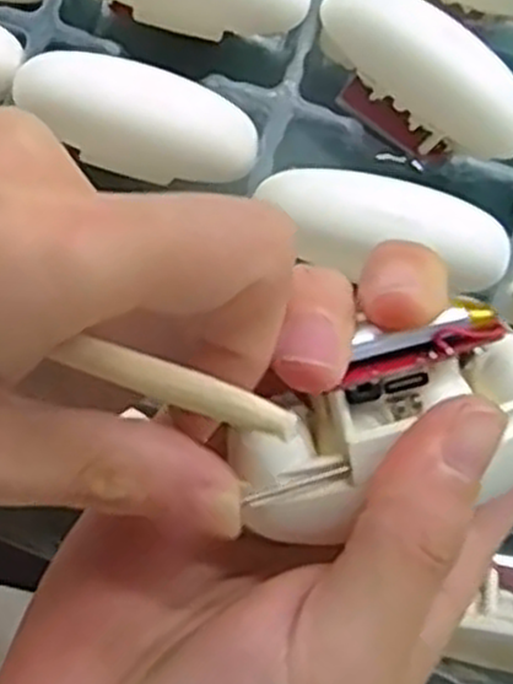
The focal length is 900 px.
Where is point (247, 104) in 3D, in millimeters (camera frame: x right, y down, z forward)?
(-3, -66, 247)

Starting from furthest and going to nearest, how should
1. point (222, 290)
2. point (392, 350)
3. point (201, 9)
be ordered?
point (201, 9), point (392, 350), point (222, 290)

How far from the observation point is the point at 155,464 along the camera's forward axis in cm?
14.9

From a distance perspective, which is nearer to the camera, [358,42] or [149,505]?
[149,505]

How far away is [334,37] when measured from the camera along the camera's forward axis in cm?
25.2

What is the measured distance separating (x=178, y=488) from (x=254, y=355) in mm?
25

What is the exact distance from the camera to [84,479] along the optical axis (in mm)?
147

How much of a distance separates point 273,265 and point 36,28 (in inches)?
5.65

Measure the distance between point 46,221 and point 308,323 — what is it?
51 mm

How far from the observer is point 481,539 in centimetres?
17.9

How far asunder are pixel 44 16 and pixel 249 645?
0.578ft

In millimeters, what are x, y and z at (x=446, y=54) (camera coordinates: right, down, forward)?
(52, -79, 245)

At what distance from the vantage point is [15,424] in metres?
0.145

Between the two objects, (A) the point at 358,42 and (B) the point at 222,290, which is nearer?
(B) the point at 222,290

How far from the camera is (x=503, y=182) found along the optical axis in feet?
0.817

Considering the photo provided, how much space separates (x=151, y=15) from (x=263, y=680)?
179mm

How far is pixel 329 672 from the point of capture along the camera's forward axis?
0.476 feet

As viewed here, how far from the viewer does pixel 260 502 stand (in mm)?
159

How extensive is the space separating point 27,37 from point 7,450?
0.471 feet

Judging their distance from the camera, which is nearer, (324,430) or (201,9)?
(324,430)

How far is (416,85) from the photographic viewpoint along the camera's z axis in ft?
0.817

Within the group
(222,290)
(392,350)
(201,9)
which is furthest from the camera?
(201,9)

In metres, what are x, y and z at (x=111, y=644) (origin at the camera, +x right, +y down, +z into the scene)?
(-0.026, 0.054, 0.167)
